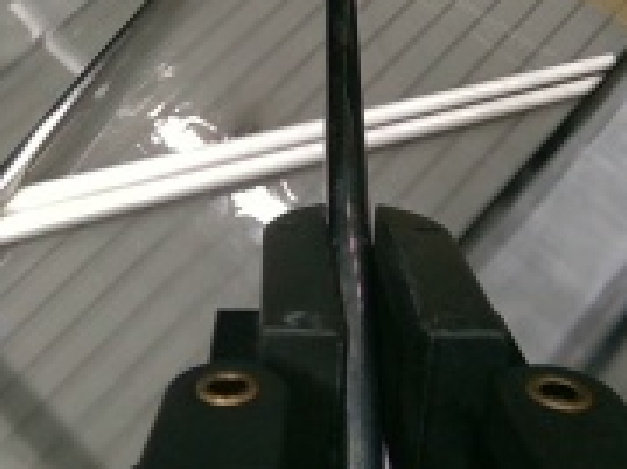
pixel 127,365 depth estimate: 19.6 cm
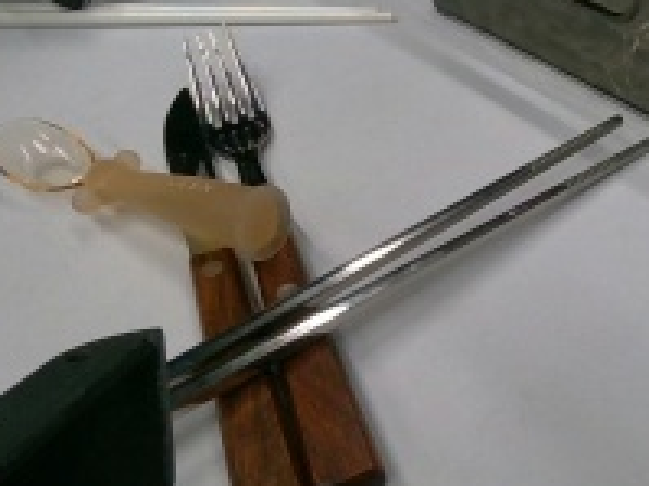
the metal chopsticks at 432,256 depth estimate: 19.8 cm
